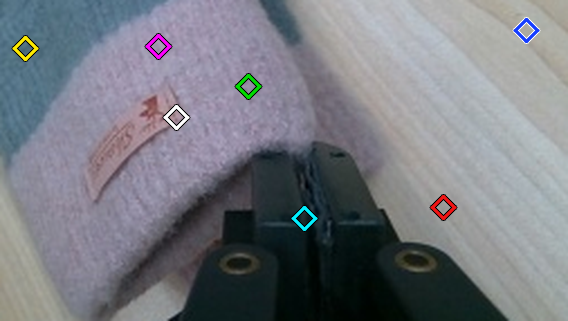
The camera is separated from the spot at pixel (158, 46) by 5.2 inches.
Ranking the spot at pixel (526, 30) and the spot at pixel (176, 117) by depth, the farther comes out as the spot at pixel (526, 30).
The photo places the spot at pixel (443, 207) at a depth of 6.5 inches.
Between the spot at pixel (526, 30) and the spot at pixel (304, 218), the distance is 5.6 inches.
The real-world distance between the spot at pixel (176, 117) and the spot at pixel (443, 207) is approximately 3.8 inches.
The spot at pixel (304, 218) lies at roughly 3.1 inches from the camera.
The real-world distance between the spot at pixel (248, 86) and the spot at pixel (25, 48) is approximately 3.6 inches.
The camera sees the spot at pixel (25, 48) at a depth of 6.2 inches.
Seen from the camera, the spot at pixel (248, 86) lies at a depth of 4.5 inches.
